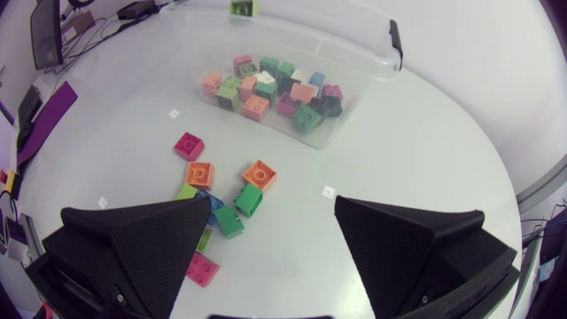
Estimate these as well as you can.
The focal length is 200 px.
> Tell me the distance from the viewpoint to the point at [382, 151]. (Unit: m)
0.302 m
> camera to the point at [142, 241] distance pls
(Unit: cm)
4.3 cm
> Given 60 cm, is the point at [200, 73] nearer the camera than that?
yes
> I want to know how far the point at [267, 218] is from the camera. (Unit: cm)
24.0 cm
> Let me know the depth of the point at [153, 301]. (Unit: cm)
4.1 cm
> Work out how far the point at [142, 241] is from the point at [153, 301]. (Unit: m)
0.023 m
